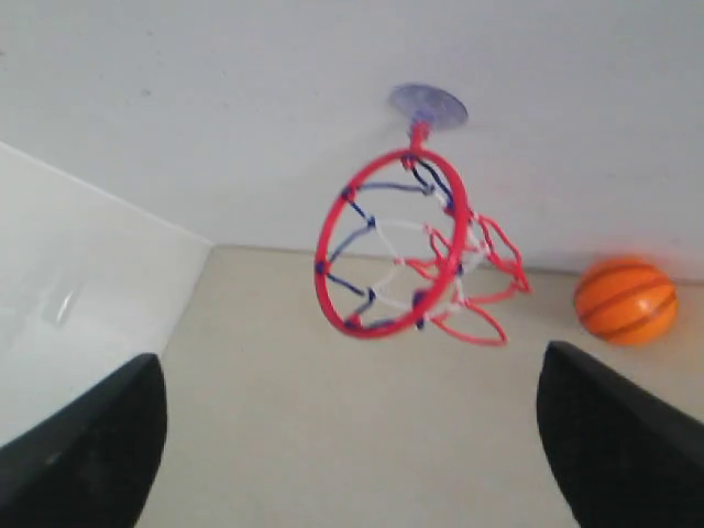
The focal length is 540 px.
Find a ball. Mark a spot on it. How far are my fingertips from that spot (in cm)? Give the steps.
Where the fingertips would meet: pixel (348, 385), depth ≈ 12.0 cm
Ball: pixel (624, 296), depth ≈ 35.2 cm
Ahead = object depth - fingertip depth = 35.2 - 12.0 = 23.2 cm
Right of the fingertips ≈ 17.7 cm
Down from the fingertips ≈ 0.3 cm
Distance = √(ahead² + right² + down²) = √(23.2² + 17.7² + 0.3²) = 29.2 cm
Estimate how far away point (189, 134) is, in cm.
44.6
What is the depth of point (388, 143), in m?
0.334
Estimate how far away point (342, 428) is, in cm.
55.1
